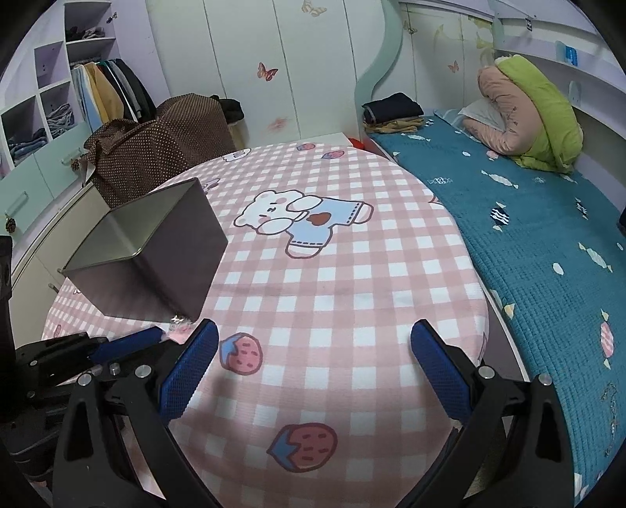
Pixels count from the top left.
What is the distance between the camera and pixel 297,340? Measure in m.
0.132m

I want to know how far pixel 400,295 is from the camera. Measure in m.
0.139m

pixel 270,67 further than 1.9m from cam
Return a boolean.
false

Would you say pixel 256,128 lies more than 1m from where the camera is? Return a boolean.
true

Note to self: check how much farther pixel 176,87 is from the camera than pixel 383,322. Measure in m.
0.913m

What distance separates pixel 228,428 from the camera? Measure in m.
0.097m

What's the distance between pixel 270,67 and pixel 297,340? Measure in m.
1.486m

